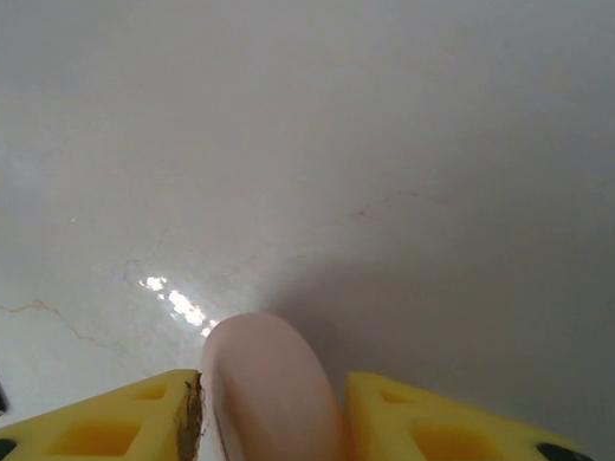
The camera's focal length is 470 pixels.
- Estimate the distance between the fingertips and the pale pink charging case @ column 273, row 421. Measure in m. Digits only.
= 0.009
